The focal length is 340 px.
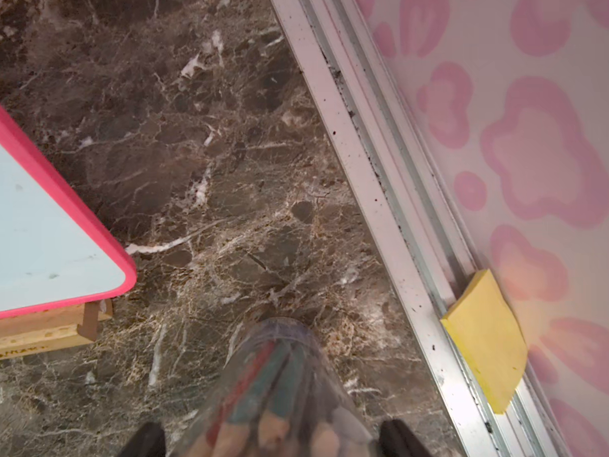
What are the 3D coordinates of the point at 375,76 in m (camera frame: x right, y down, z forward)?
(0.062, -0.127, 0.324)

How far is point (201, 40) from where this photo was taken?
0.266 m

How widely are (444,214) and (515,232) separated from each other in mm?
56

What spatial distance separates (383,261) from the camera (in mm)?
260

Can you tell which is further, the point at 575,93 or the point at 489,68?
the point at 489,68

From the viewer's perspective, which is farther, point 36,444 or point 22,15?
point 22,15

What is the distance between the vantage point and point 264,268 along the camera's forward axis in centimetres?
24.9

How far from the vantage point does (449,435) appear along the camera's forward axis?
0.250 m

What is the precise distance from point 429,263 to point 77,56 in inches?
12.54

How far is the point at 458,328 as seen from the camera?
0.264 meters

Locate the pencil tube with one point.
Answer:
[272, 364]

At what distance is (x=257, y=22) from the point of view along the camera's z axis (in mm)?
273

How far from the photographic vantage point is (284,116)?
266 millimetres

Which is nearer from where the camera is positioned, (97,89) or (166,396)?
(166,396)

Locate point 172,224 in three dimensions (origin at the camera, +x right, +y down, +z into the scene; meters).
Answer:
(-0.100, -0.002, 0.245)

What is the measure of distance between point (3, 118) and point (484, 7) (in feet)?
0.845

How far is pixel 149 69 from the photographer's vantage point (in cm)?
25.8

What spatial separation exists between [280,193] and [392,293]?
109 millimetres
